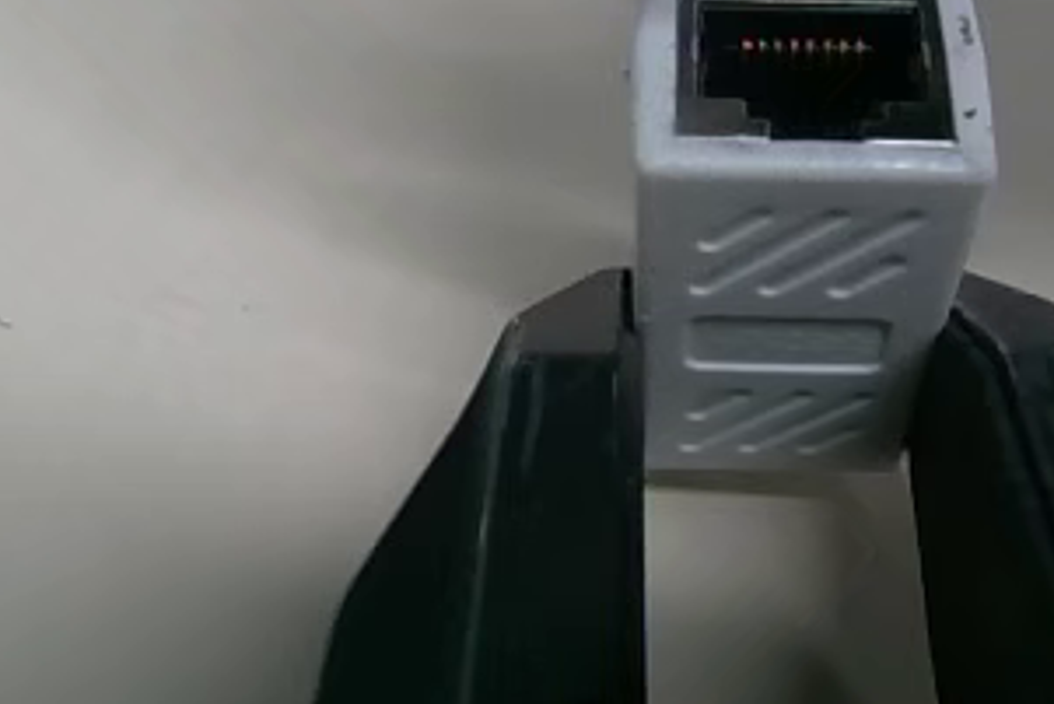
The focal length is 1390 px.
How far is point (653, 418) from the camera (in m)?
0.095
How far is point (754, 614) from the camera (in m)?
0.097
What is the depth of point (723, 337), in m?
0.089
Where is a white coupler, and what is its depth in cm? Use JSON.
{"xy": [800, 197], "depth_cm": 8.0}
